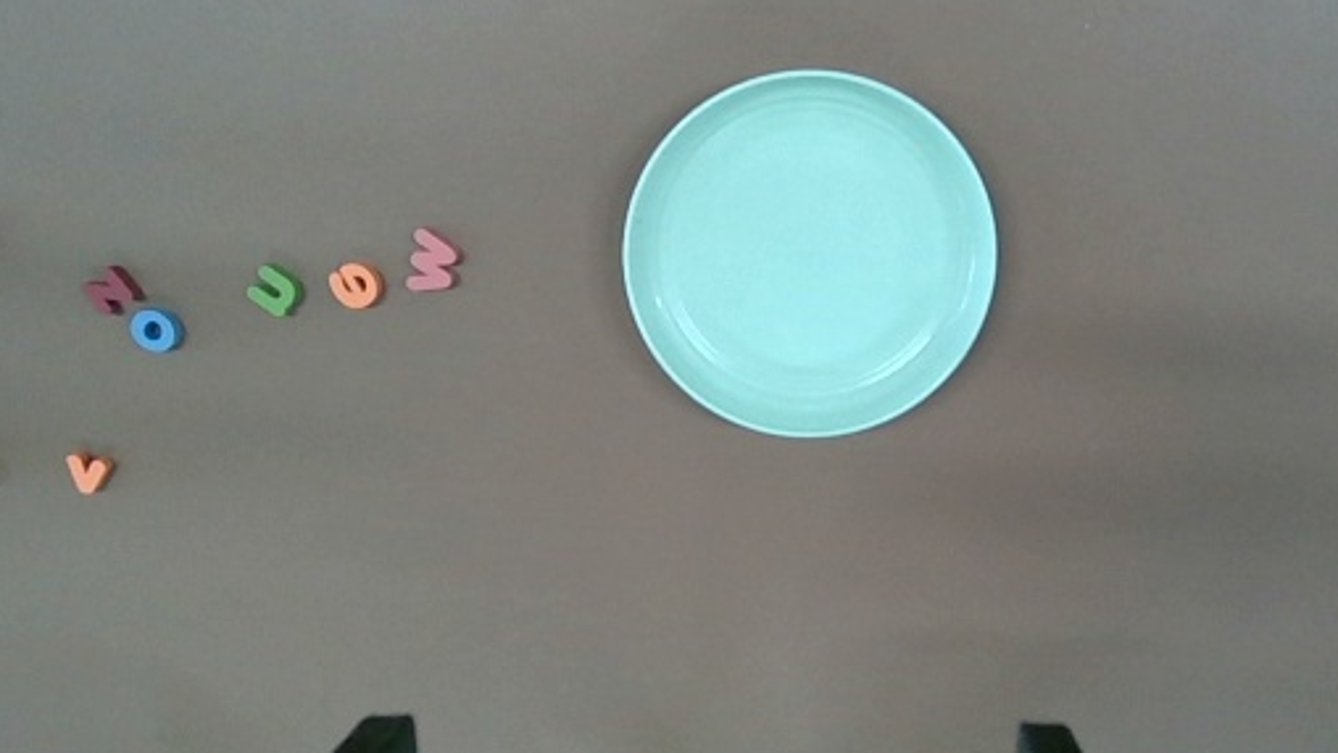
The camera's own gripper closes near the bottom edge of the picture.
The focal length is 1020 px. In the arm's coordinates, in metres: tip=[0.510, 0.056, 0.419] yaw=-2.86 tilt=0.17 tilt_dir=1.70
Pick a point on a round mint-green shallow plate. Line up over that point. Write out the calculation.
Round mint-green shallow plate: at (807, 227)
Going straight down, the gripper lands at: (786, 270)
Gap right in the picture: about 0.012 m
Gap up in the picture: about 0.024 m
Picture right, in the arm's axes = (cos(yaw), sin(yaw)) = (cos(-2.86), sin(-2.86)) = (-0.961, -0.278)
Picture up, in the arm's axes = (-sin(yaw), cos(yaw)) = (0.278, -0.961)
Move = gap right * picture right + gap up * picture up = 0.012 * (-0.961, -0.278) + 0.024 * (0.278, -0.961) = (-0.005, -0.026) m
Target = tip + move = (0.510, 0.056) + (-0.005, -0.026) = (0.505, 0.030) m
Distance to move = sqrt((-0.005)^2 + (-0.026)^2) = 0.026 m
Lined up before moving (within 0.02 m)? 0.026 >= 0.02, so no
